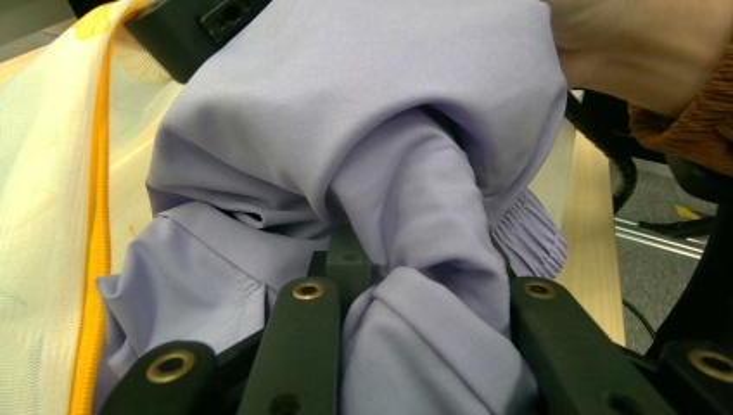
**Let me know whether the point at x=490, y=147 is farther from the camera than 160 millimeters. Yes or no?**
No

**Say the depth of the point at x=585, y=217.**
290 millimeters

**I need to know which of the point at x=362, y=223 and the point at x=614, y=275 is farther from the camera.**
The point at x=614, y=275

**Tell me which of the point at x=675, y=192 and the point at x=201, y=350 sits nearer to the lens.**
The point at x=201, y=350

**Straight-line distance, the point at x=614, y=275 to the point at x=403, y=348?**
258 millimeters

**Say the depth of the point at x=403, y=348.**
62 millimeters

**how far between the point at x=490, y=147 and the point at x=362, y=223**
35 millimeters

